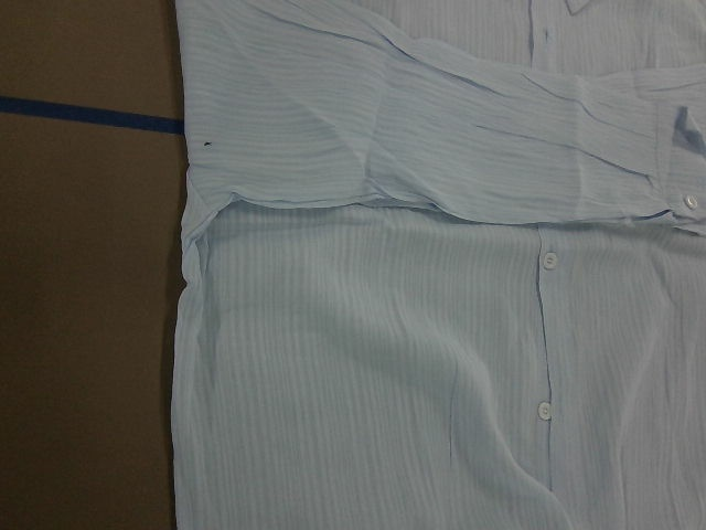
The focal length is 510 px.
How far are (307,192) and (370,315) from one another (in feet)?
0.301

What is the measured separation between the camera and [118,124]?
318mm

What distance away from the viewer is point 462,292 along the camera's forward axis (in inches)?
14.39

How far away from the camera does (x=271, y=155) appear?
0.340 meters

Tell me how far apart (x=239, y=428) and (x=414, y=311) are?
13.5 centimetres

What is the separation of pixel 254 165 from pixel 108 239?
0.327ft

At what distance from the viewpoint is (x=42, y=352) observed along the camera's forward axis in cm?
28.8

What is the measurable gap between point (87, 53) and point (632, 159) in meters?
0.415

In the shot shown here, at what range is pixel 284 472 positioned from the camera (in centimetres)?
31.2

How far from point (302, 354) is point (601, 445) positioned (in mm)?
231

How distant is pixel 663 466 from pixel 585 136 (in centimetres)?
26.4

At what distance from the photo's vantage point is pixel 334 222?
13.58 inches

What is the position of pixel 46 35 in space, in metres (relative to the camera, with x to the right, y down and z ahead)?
(-0.189, -0.143, 0.315)

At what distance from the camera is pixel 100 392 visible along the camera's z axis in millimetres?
293

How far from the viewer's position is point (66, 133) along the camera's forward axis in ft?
1.013

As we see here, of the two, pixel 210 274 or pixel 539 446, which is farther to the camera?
pixel 539 446

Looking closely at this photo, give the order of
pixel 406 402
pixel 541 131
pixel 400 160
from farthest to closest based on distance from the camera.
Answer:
pixel 541 131, pixel 400 160, pixel 406 402

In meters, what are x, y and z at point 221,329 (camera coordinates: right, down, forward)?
(-0.081, 0.038, 0.314)

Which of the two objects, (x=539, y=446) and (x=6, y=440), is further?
(x=539, y=446)

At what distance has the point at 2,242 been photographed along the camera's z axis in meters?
0.291

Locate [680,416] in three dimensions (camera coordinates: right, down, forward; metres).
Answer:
(0.255, 0.116, 0.399)

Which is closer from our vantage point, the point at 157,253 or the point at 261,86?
the point at 157,253

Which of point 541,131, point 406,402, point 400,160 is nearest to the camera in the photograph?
point 406,402
